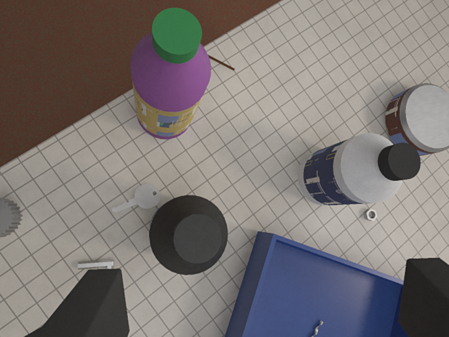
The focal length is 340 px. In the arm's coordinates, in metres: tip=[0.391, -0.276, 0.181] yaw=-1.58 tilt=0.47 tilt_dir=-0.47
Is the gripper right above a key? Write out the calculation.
Key: at (142, 198)
Where the gripper would land: (202, 252)
Error right in the image ≈ -0.038 m
Error up in the image ≈ 0.042 m
Image right, in the arm's axes = (cos(yaw), sin(yaw)) = (cos(-1.58), sin(-1.58)) = (-0.009, -1.000)
Image up, in the arm's axes = (-sin(yaw), cos(yaw)) = (1.000, -0.009)
Move = error right × image right + error up × image up = -0.038 × (-0.009, -1.000) + 0.042 × (1.000, -0.009) = (0.042, 0.038) m
New position = tip + move = (0.391, -0.276) + (0.042, 0.038) = (0.433, -0.238) m
Distance to move = √(0.042² + 0.038²) = 0.057 m
Lined up (within 0.02 m)? 0.057 ≥ 0.02, so no
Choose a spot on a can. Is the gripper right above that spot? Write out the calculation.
Can: at (420, 118)
Where the gripper would land: (202, 252)
Error right in the image ≈ 0.278 m
Error up in the image ≈ 0.124 m
Image right, in the arm's axes = (cos(yaw), sin(yaw)) = (cos(-1.58), sin(-1.58)) = (-0.009, -1.000)
Image up, in the arm's axes = (-sin(yaw), cos(yaw)) = (1.000, -0.009)
Move = error right × image right + error up × image up = 0.278 × (-0.009, -1.000) + 0.124 × (1.000, -0.009) = (0.121, -0.279) m
New position = tip + move = (0.391, -0.276) + (0.121, -0.279) = (0.512, -0.555) m
Distance to move = √(0.121² + (-0.279)²) = 0.304 m
Lined up (within 0.02 m)? 0.304 ≥ 0.02, so no
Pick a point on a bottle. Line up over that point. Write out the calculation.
Bottle: at (188, 234)
Where the gripper would land: (202, 252)
Error right in the image ≈ -0.008 m
Error up in the image ≈ 0.011 m
Image right, in the arm's axes = (cos(yaw), sin(yaw)) = (cos(-1.58), sin(-1.58)) = (-0.009, -1.000)
Image up, in the arm's axes = (-sin(yaw), cos(yaw)) = (1.000, -0.009)
Move = error right × image right + error up × image up = -0.008 × (-0.009, -1.000) + 0.011 × (1.000, -0.009) = (0.011, 0.008) m
New position = tip + move = (0.391, -0.276) + (0.011, 0.008) = (0.402, -0.268) m
Distance to move = √(0.011² + 0.008²) = 0.014 m
Lined up before moving (within 0.02 m)? 0.014 < 0.02, so yes
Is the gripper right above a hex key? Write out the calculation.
Hex key: at (221, 62)
Where the gripper would land: (202, 252)
Error right in the image ≈ 0.049 m
Error up in the image ≈ 0.193 m
Image right, in the arm's axes = (cos(yaw), sin(yaw)) = (cos(-1.58), sin(-1.58)) = (-0.009, -1.000)
Image up, in the arm's axes = (-sin(yaw), cos(yaw)) = (1.000, -0.009)
Move = error right × image right + error up × image up = 0.049 × (-0.009, -1.000) + 0.193 × (1.000, -0.009) = (0.193, -0.051) m
New position = tip + move = (0.391, -0.276) + (0.193, -0.051) = (0.584, -0.327) m
Distance to move = √(0.193² + (-0.051)²) = 0.200 m
Lined up (within 0.02 m)? 0.200 ≥ 0.02, so no
